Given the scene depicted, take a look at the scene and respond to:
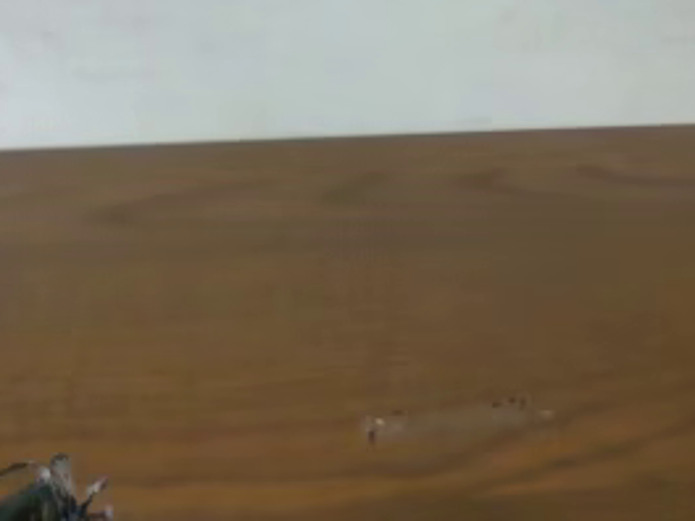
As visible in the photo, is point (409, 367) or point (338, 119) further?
point (338, 119)

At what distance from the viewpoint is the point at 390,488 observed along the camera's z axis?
333 mm

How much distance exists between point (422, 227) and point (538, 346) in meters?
0.129

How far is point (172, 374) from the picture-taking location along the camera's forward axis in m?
0.403

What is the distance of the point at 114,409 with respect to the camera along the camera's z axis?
38.4 cm

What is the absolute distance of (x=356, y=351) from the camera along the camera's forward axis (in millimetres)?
409

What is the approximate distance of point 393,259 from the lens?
0.477m

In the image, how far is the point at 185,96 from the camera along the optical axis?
0.613 meters

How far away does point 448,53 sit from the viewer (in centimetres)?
59.4

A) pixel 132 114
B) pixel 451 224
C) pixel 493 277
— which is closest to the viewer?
pixel 493 277

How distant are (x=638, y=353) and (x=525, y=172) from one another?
7.89 inches

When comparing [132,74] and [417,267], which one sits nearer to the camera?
[417,267]

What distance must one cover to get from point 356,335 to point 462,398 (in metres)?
0.069

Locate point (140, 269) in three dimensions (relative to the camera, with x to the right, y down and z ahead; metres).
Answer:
(-0.108, 0.005, 0.481)

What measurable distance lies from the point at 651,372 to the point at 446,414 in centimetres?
9.9

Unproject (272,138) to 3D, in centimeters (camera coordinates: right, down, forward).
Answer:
(-5.1, -8.8, 62.6)

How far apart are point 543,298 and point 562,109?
22.9 cm

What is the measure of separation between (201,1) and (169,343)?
261mm

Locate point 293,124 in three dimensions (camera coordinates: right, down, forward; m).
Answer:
(-0.036, -0.097, 0.623)

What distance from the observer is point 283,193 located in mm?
551

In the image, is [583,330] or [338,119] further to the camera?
[338,119]

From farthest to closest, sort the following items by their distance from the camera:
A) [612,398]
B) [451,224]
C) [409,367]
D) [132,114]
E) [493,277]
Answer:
[132,114] > [451,224] > [493,277] > [409,367] > [612,398]

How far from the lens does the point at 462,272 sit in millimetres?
462
